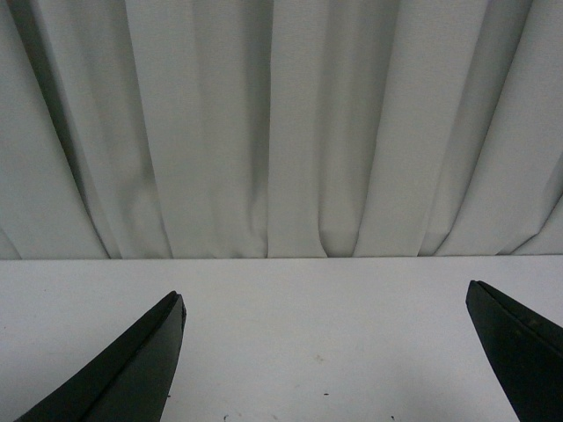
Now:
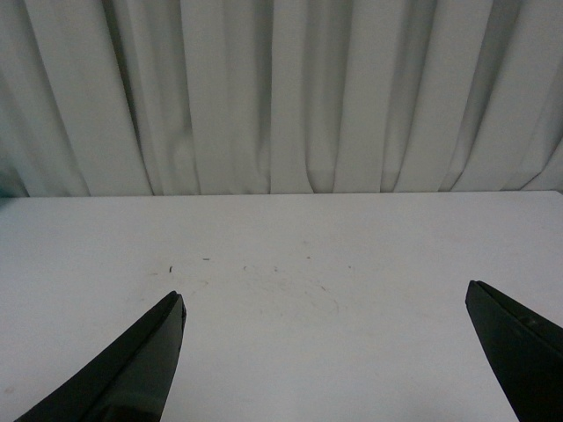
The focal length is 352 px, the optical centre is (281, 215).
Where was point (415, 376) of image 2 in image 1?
[417, 378]
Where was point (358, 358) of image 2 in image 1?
[360, 359]
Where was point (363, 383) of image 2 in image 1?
[365, 385]
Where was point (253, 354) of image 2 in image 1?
[255, 356]
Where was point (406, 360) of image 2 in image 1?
[408, 361]
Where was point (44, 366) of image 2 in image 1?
[45, 366]
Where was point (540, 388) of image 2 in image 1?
on the gripper
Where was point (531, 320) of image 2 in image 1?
on the gripper
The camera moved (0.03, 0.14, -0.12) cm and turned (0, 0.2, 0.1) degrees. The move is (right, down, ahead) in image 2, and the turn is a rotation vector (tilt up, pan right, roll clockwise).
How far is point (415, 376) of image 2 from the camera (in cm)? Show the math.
In image 1: (417, 378)
Lens distortion: small
With the camera's turn undone = (417, 378) rotated by (0, -0.2, -0.1) degrees = (416, 378)
Shift in y = 378 - 376 = 2 px, too small to triangulate
Depth by eye ≈ 36.7 cm
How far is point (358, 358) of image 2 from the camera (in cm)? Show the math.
In image 1: (360, 359)
Lens distortion: small
With the camera's turn undone = (360, 359) rotated by (0, -0.2, -0.1) degrees = (359, 359)
Shift in x = 359 - 358 = 1 px, too small to triangulate
Depth by eye ≈ 38.7 cm
